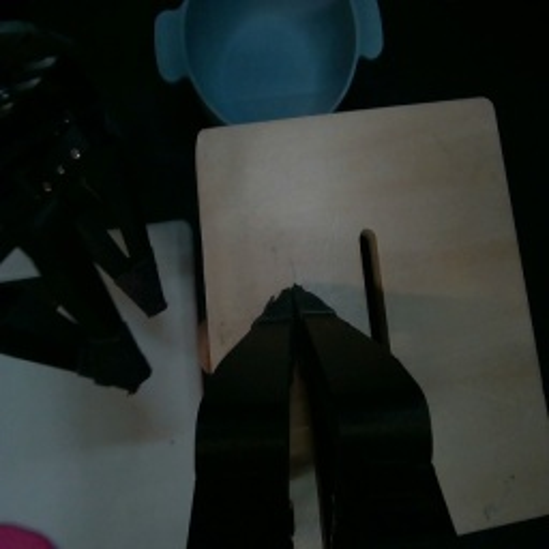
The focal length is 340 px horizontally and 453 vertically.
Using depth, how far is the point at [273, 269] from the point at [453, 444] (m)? 0.093 meters
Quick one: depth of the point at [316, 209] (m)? 0.146 meters
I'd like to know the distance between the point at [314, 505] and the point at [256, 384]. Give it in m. 0.067 meters
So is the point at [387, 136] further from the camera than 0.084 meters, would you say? yes
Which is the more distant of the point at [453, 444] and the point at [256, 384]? the point at [453, 444]
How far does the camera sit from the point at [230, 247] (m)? 0.141 meters
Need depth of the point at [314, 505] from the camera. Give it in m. 0.126 meters
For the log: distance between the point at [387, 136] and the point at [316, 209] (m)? 0.042 meters
